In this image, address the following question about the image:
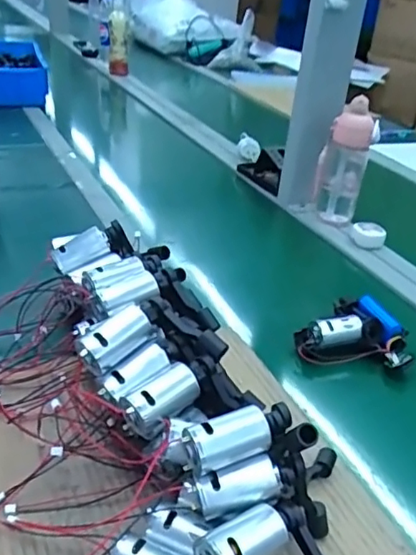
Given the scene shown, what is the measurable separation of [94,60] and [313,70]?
1.630m

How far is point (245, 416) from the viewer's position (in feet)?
1.344

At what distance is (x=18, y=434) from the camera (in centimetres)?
49.8

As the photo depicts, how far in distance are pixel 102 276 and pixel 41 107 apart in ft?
3.747

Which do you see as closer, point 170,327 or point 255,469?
point 255,469

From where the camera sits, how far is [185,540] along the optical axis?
1.311 ft

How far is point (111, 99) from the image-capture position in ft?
7.068

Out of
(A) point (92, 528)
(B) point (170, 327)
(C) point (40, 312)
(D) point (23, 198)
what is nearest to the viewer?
(A) point (92, 528)

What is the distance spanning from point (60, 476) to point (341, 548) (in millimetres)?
236

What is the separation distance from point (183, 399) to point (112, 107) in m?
1.969

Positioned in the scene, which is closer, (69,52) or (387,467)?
(387,467)

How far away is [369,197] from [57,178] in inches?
51.28

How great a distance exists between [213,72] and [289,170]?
131.1 cm

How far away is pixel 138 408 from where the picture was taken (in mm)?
432

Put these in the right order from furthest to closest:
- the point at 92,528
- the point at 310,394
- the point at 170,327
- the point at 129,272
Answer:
the point at 310,394 → the point at 129,272 → the point at 170,327 → the point at 92,528

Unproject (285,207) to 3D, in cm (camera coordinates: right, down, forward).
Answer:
(14.5, -13.1, 106.2)

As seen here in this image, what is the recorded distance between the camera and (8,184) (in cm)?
104.2

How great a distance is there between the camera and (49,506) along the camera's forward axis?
0.441 m

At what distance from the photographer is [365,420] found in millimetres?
1066

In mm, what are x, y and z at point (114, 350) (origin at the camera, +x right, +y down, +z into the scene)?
(-76, 60, 459)

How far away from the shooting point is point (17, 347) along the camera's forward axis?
0.610 metres

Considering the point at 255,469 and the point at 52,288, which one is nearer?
the point at 255,469

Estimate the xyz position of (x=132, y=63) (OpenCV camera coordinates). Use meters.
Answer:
(-0.343, -0.965, 2.603)
